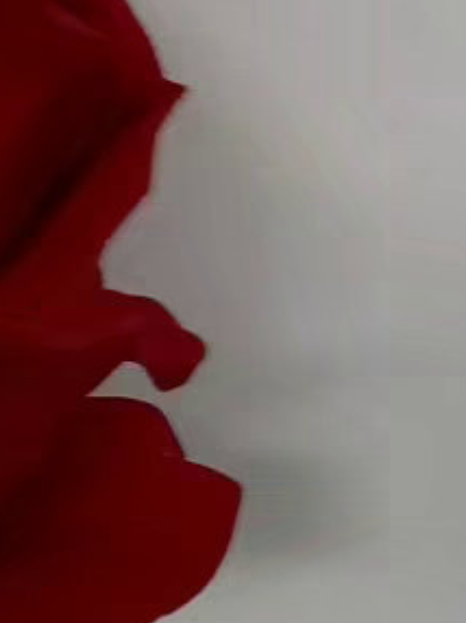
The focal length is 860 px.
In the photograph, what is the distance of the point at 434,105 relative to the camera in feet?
0.377

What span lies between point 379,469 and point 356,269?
0.031 meters

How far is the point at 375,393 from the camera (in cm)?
12.4

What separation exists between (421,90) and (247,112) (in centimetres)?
2.3

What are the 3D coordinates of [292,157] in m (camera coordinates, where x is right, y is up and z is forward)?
(0.008, 0.020, 0.114)

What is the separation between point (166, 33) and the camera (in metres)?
0.107

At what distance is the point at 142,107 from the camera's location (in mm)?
104

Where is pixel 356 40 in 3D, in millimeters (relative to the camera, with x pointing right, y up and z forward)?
(15, 34, 111)

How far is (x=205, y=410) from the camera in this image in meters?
0.120

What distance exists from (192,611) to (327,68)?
8.1 centimetres

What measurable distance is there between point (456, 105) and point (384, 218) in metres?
0.017

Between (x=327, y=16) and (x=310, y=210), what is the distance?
24mm

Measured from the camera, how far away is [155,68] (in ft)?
0.350

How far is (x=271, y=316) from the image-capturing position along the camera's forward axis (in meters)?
0.119

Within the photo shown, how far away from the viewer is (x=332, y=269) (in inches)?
4.66

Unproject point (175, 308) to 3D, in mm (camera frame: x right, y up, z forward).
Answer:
(-8, 0, 116)

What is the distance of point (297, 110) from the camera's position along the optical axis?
112mm

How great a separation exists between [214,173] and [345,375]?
3.4 cm
